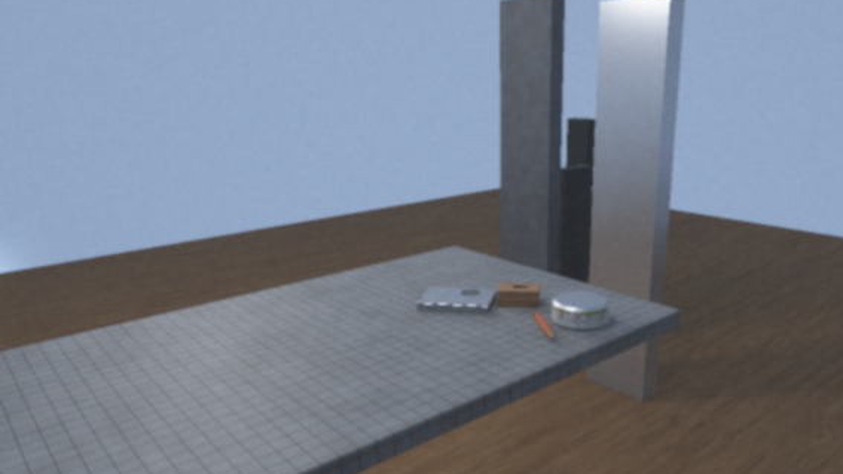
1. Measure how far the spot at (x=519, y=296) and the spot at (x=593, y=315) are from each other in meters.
0.144 m
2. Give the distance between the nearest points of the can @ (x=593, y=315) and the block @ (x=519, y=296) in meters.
0.039 m
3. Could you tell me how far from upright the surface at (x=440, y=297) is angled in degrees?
88°
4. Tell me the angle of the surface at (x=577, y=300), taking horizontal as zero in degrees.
1°
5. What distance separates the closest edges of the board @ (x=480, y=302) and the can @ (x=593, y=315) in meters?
0.100 m
